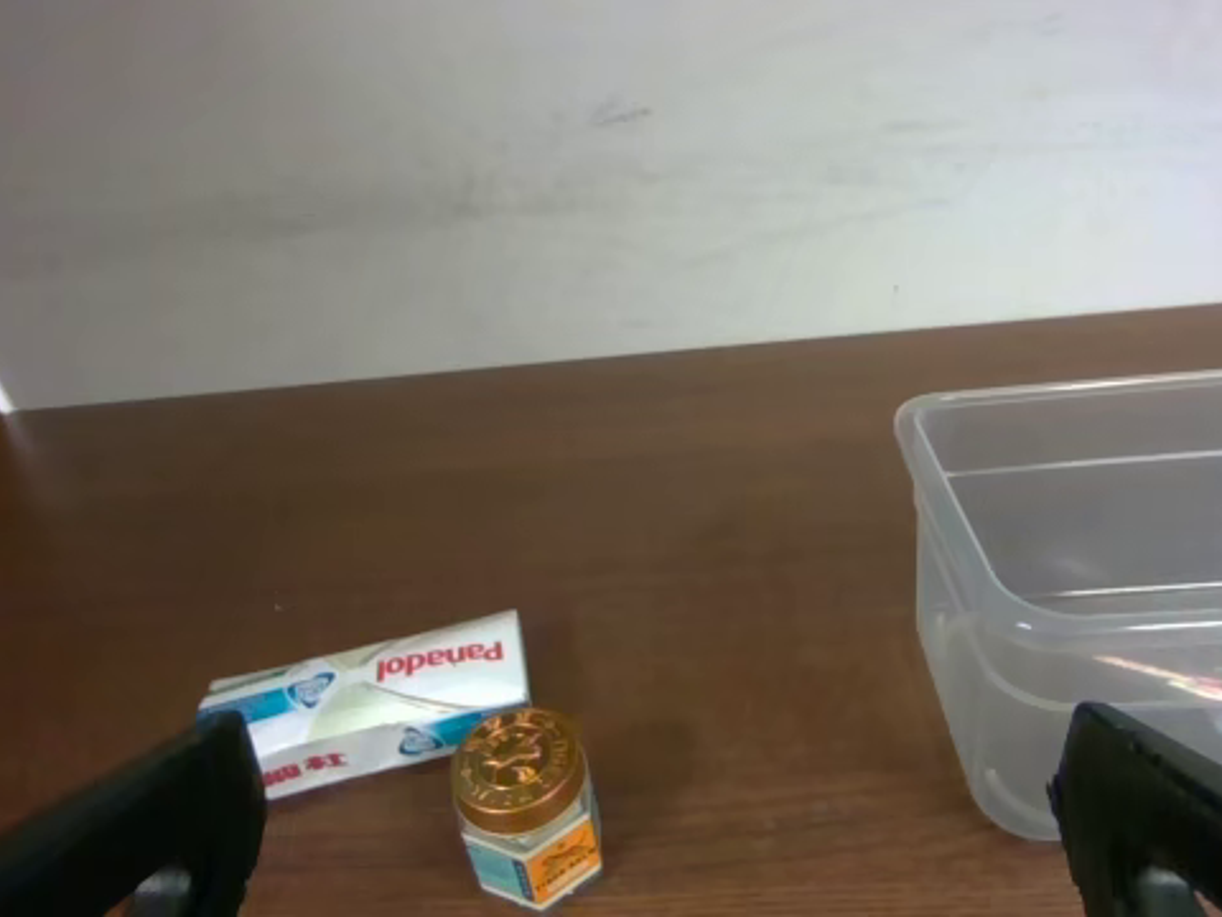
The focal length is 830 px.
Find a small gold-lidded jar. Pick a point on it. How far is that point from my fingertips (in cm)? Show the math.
Where the fingertips would meet: pixel (659, 753), depth ~ 9.5 cm
Small gold-lidded jar: pixel (520, 775), depth ~ 23.8 cm
Forward = object depth - fingertip depth = 23.8 - 9.5 = 14.3 cm
Right of the fingertips ~ -4.2 cm
Down from the fingertips ~ 5.7 cm
Total distance = sqrt(forward**2 + right**2 + down**2) = sqrt(14.3**2 + (-4.2)**2 + 5.7**2) = 16.0 cm
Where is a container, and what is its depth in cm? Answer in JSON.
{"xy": [1200, 533], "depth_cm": 32.5}
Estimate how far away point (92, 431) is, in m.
0.613
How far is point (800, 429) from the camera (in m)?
0.506
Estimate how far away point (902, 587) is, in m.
0.371
